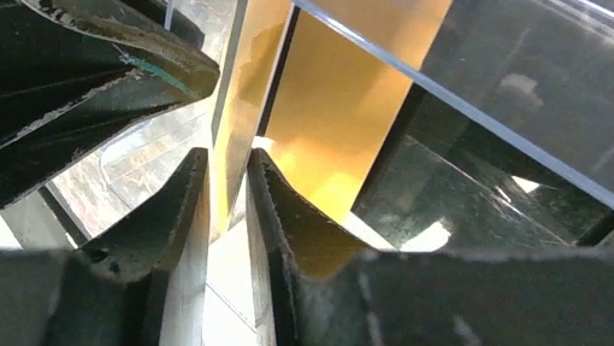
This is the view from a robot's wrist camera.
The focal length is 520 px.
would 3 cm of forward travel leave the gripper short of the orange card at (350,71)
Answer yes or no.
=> No.
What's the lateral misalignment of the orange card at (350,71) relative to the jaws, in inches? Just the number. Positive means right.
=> 1.3
